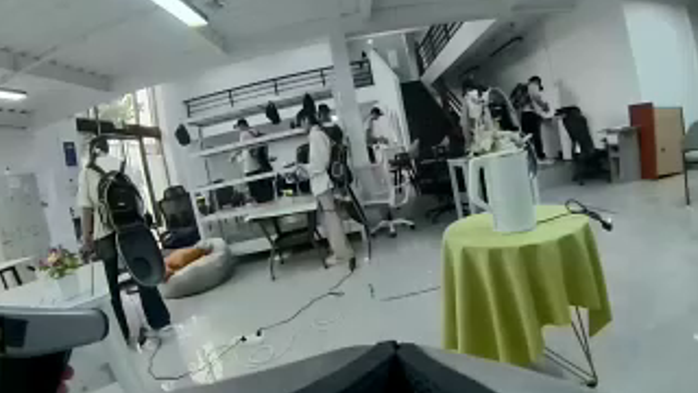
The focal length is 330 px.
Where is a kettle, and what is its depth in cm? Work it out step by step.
Position in the image: (507, 175)
Edge pixels: (470, 191), (535, 191)
Apparent size = 535 − 470 = 65 px
Real size ≈ 20.2 cm
Distance = focal length × real size ÷ apparent size = 330 × 20.2 ÷ 65 = 102.6 cm
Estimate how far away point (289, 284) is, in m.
2.66
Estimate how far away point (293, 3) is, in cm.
326.5
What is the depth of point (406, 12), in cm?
398.5
